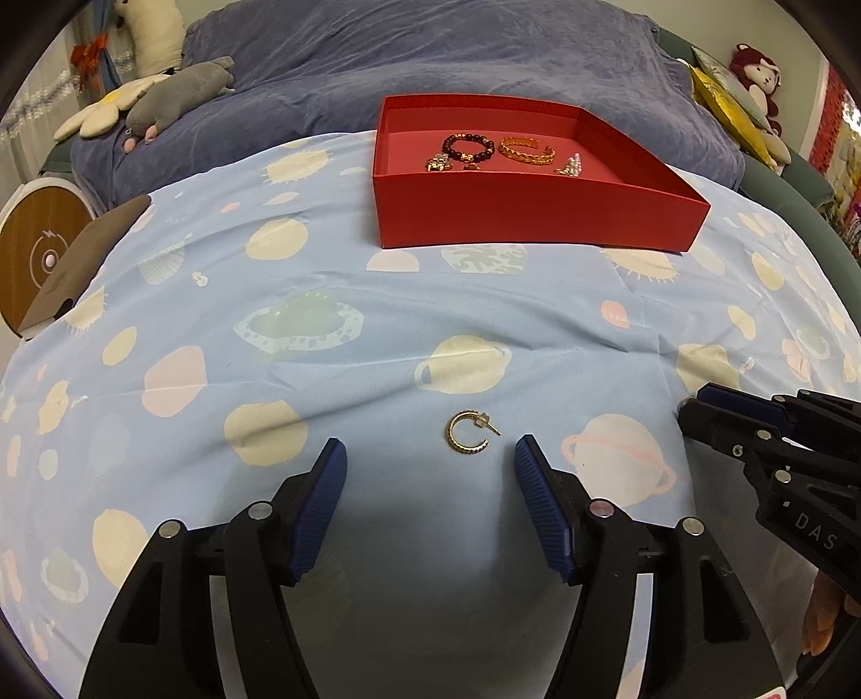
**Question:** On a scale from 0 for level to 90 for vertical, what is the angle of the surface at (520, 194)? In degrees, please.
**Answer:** About 89 deg.

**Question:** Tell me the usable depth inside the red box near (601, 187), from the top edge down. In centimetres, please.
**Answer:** About 4.8 centimetres.

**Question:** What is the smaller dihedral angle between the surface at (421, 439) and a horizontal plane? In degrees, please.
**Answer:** About 0 deg.

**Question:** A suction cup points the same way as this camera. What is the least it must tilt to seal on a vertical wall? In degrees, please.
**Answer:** About 55 deg.

